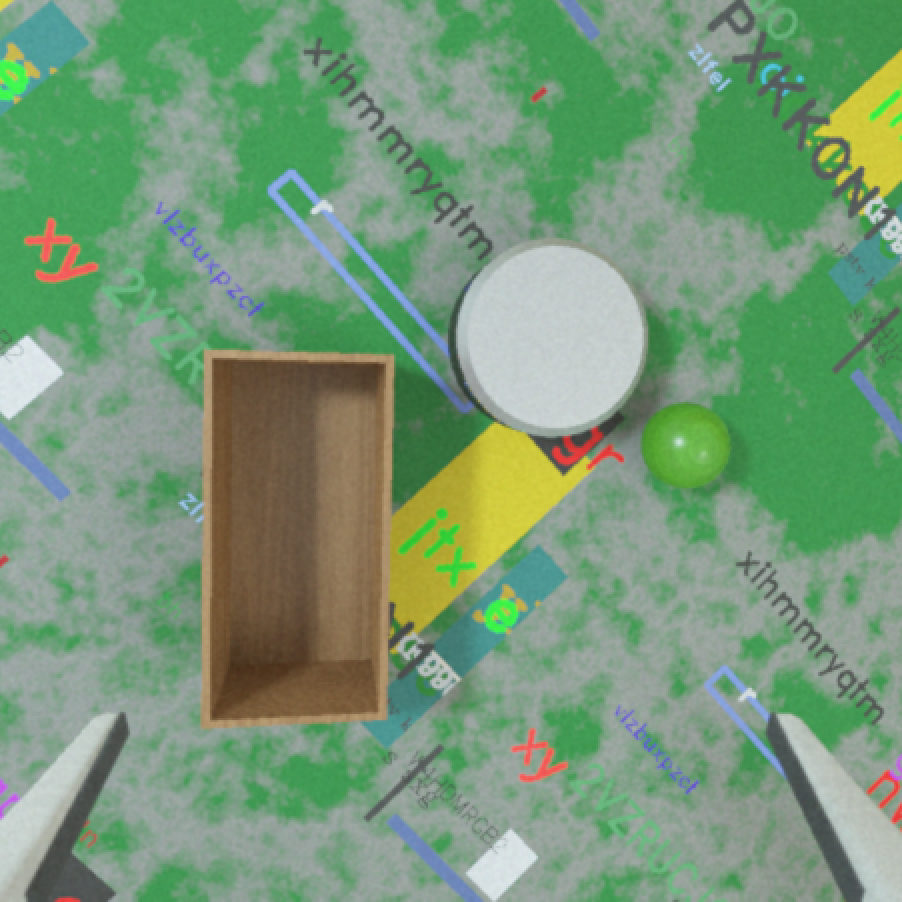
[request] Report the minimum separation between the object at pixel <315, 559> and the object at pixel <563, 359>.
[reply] approx. 1.2 inches
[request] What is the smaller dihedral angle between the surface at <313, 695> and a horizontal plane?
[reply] approx. 90°
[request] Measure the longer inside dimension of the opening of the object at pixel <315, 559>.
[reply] approx. 5.3 inches
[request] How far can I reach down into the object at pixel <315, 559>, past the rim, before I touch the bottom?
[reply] approx. 2.3 inches
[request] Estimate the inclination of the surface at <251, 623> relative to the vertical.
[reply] approx. 90°
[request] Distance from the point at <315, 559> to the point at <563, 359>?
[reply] approx. 5.6 inches
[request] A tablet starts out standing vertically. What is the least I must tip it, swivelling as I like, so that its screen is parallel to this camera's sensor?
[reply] approx. 80°
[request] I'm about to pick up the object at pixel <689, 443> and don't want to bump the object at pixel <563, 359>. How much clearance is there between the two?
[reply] approx. 0.7 inches
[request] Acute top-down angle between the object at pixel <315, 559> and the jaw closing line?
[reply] approx. 89°
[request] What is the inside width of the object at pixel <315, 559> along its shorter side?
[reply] approx. 2.5 inches
